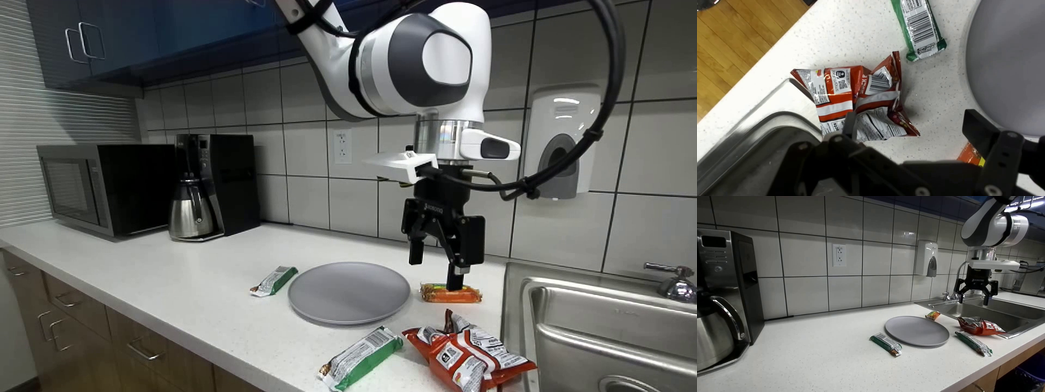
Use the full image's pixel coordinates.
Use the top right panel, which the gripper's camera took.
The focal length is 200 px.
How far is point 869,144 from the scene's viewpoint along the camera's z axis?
311mm

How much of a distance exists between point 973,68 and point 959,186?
0.228 metres

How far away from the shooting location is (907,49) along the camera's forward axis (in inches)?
10.66

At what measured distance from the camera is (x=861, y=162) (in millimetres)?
88

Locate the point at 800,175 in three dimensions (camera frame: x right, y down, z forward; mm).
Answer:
(-31, 34, 85)

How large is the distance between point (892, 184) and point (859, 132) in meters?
0.166

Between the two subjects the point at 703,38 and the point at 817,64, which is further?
the point at 703,38

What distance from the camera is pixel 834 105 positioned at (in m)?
0.234

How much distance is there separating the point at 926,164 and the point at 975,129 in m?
0.067

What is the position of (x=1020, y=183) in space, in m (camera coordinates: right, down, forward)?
(0.248, 0.147, 0.333)

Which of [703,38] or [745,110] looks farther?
[703,38]

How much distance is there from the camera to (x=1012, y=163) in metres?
0.083

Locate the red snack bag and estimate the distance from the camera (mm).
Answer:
(857, 100), 231 mm

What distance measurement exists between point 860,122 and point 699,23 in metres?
1.322

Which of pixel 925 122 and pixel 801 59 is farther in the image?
pixel 925 122

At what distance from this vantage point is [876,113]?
0.254 metres

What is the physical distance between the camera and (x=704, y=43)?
1.110 meters

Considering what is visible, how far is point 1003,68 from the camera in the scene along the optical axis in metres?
0.276
